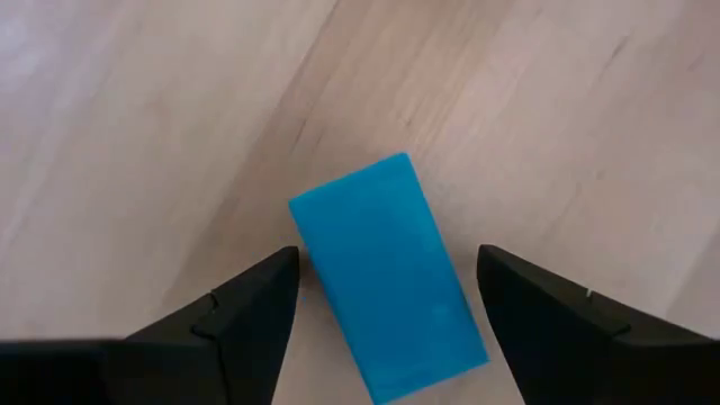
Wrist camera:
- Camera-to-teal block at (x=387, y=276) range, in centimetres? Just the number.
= 9.7
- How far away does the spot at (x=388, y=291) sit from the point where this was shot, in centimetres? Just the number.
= 9.7
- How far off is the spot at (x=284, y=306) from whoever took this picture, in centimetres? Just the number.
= 9.0
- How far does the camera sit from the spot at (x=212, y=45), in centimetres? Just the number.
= 10.9
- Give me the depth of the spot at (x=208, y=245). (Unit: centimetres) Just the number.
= 11.1
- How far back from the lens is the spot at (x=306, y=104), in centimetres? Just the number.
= 11.1
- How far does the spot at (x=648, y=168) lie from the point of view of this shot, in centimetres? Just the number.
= 11.6
